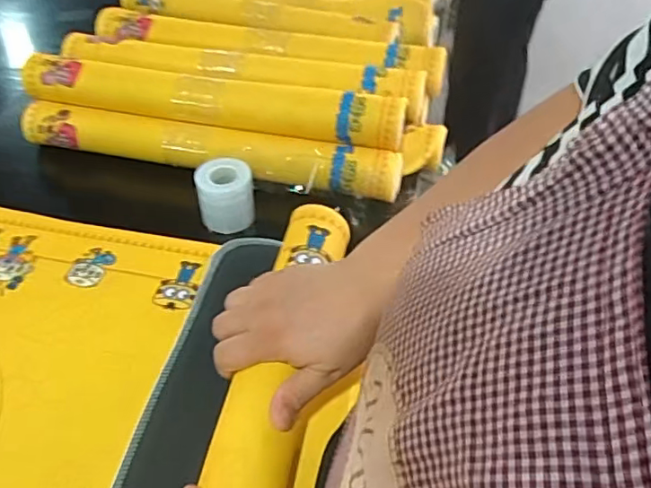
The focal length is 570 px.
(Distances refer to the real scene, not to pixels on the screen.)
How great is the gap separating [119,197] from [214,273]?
1.193 feet

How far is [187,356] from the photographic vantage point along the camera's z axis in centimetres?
49.1

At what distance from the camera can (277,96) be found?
0.703 m

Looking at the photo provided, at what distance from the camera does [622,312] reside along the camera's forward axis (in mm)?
173

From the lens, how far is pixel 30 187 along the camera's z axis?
79.8 centimetres

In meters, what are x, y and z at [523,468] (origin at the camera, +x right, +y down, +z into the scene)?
(0.059, 0.067, 0.172)

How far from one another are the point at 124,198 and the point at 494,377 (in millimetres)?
748

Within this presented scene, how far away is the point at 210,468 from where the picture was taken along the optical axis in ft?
1.216

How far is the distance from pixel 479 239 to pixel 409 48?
1.894 ft

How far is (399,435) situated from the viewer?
0.743 feet

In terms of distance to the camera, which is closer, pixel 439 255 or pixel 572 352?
pixel 572 352

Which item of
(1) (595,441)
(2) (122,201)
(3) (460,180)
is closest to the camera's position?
(1) (595,441)

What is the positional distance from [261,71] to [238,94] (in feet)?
0.184

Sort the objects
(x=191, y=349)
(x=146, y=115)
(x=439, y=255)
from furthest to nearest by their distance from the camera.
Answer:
(x=146, y=115) → (x=191, y=349) → (x=439, y=255)

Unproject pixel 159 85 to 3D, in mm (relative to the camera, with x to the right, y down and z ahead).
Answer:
(-216, -206, 721)

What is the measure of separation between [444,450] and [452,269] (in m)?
0.081

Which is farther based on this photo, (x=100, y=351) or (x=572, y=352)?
(x=100, y=351)

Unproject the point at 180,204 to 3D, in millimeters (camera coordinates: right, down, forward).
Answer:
(-221, -61, 843)

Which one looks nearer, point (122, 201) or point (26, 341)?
point (26, 341)

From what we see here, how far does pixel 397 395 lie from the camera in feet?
0.798

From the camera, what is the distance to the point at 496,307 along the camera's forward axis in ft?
0.706

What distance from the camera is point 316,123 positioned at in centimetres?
69.9
